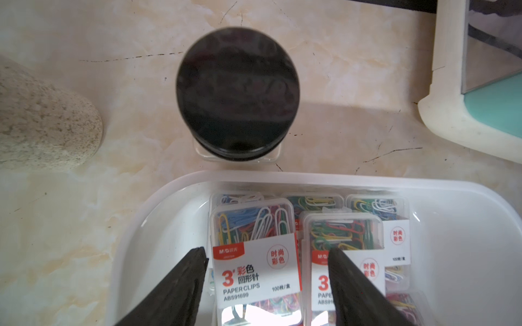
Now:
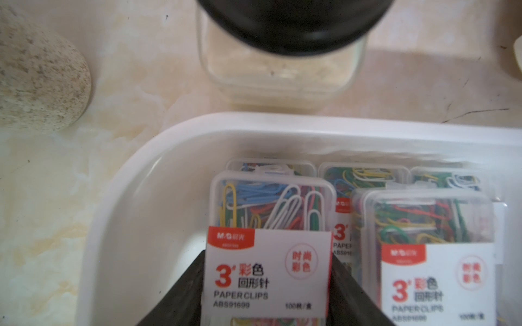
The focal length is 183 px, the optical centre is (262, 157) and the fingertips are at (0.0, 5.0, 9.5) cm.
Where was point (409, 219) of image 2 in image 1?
[335, 233]
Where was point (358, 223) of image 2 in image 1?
[301, 236]
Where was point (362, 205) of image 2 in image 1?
[303, 224]
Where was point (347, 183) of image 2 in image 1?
[301, 207]
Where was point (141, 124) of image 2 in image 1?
[142, 162]
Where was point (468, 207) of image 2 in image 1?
[373, 225]
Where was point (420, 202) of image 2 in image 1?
[343, 221]
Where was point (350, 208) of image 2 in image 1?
[298, 225]
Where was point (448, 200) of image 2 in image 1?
[361, 220]
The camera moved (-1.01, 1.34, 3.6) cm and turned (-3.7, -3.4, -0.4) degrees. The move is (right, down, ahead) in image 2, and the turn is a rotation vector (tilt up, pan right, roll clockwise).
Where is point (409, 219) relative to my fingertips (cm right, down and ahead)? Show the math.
Same point in image 1: (335, 233)
Lens distortion: small
Without the rotation = (335, 233) rotated by (3.7, 3.4, 0.4) degrees = (345, 222)
Shift in x = 345 - 409 = -64 px
Pixels from centre = 345 - 262 = 83 px
Depth = (focal length * move right - pixels from centre * move ahead) / shift = (183 * (-1.01) - 83 * 3.6) / (-64) = (-184.83 - 298.8) / (-64) = -483.63 / (-64) = 7.6 cm
Right of the camera: about 6.1 cm
Down from the camera: about 2.4 cm
Offset = (right, down, depth) - fingertips = (6.1, 2.4, 7.6) - (0.0, 5.0, 9.5) = (6.1, -2.6, -1.9) cm
Between the fingers? no
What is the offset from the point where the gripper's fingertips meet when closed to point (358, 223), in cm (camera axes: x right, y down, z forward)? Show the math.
Same point in image 1: (301, 236)
Lens distortion: small
Without the rotation = (301, 236) rotated by (3.7, 3.4, 0.4) degrees = (311, 224)
Shift in x = 311 - 358 = -47 px
Pixels from centre = 311 - 262 = 49 px
Depth = (focal length * move right - pixels from centre * move ahead) / shift = (183 * (-1.01) - 49 * 3.6) / (-47) = (-184.83 - 176.4) / (-47) = -361.23 / (-47) = 7.7 cm
Right of the camera: about 4.1 cm
Down from the camera: about 2.6 cm
Offset = (right, down, depth) - fingertips = (4.1, 2.6, 7.7) - (0.0, 5.0, 9.5) = (4.1, -2.4, -1.8) cm
Between the fingers? no
